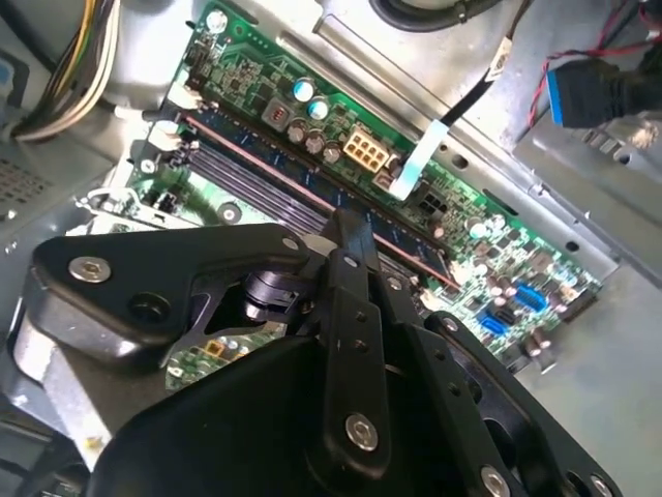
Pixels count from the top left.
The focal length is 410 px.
Does the spot at pixel (538, 258) lie beyond 0.1 meters of the camera? Reply YES or NO.

YES.

depth from camera for the spot at pixel (215, 270)

I'd say 0.089 meters.

Going by depth from the camera, is the spot at pixel (68, 241) the nearer one relative to the spot at pixel (226, 19)? Reply YES or NO.

YES.

Guess how far the spot at pixel (527, 52) is from the lens.

It's roughly 0.179 meters from the lens.

For this image, determine the depth of the spot at pixel (267, 173).

Depth: 0.189 meters.

how far away is the spot at pixel (180, 218) from the camera in this shot

Close to 0.199 meters.

Estimate, in the real 3D scene, the distance from the spot at pixel (226, 19) to the spot at pixel (267, 173).

About 0.064 meters.

